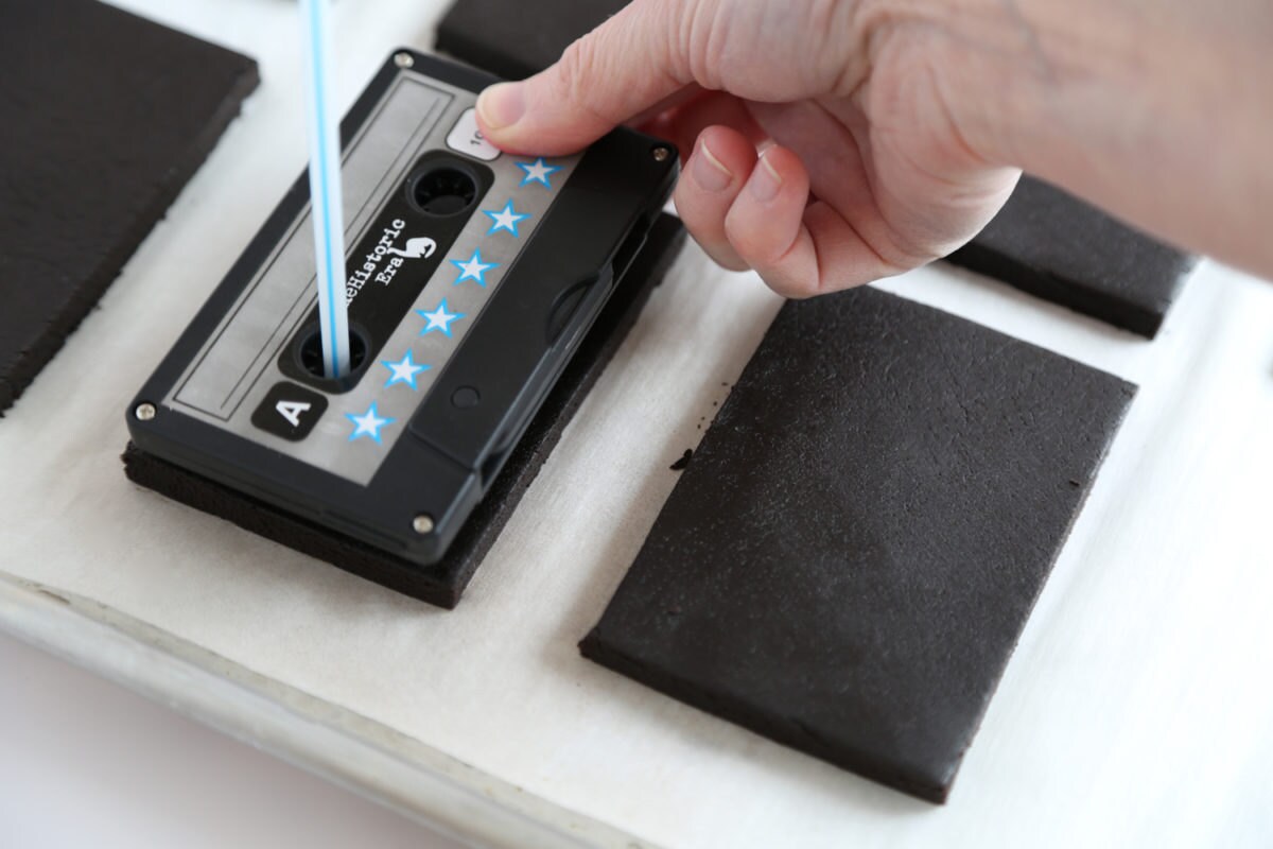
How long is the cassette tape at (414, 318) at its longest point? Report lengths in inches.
4.0 in.
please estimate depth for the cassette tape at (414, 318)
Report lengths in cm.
41.4 cm.
